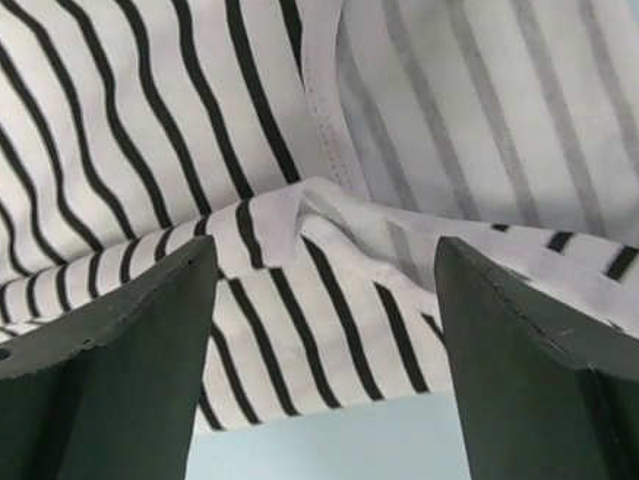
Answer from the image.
* **measured depth of the surface at (x=410, y=373):** 22 cm
* **measured depth of the surface at (x=114, y=25):** 19 cm
* **measured depth of the surface at (x=184, y=300):** 12 cm
* **measured depth of the surface at (x=341, y=343):** 22 cm
* **measured depth of the surface at (x=372, y=202):** 19 cm
